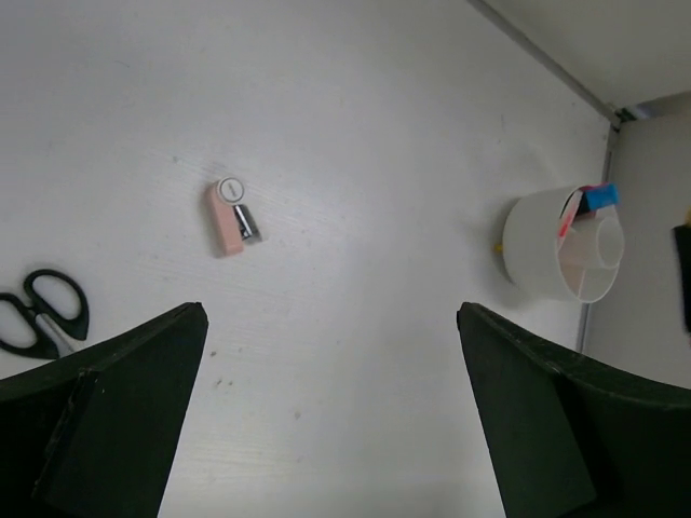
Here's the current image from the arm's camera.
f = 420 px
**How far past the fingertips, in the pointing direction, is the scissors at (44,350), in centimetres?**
~6 cm.

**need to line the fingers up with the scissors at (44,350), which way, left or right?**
Left.

